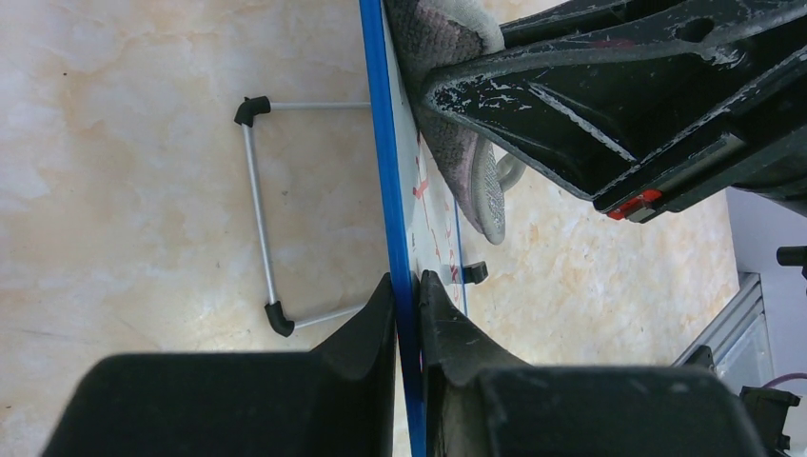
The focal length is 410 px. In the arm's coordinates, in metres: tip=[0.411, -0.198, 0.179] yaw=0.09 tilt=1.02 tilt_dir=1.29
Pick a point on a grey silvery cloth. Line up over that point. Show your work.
Grey silvery cloth: at (446, 32)
Where the gripper would land: (292, 264)
Offset right in the image ≈ -0.005 m, after correcting for the viewing angle (in raw pixels, the point is right of the landing spot)
Offset up in the image ≈ 0.079 m
Image right, in the arm's axes = (cos(yaw), sin(yaw)) = (cos(0.09), sin(0.09)) = (0.996, 0.090)
Image up, in the arm's axes = (-sin(yaw), cos(yaw)) = (-0.090, 0.996)
Move = offset right × image right + offset up × image up = -0.005 × (0.996, 0.090) + 0.079 × (-0.090, 0.996) = (-0.012, 0.078) m
Goal = tip + move = (0.411, -0.198) + (-0.012, 0.078) = (0.399, -0.120) m
Length of the move = √((-0.012)² + 0.078²) = 0.079 m
Already lined up (within 0.02 m)? 0.079 ≥ 0.02, so no
